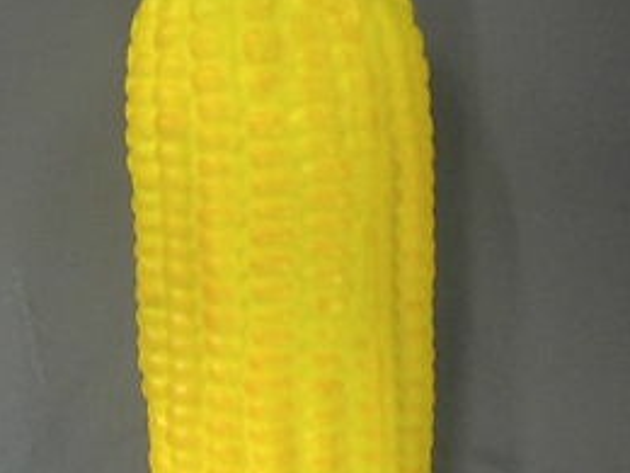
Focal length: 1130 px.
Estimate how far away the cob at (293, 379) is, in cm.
18.5
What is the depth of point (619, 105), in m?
0.212
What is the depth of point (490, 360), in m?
0.218
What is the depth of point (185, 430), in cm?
18.0
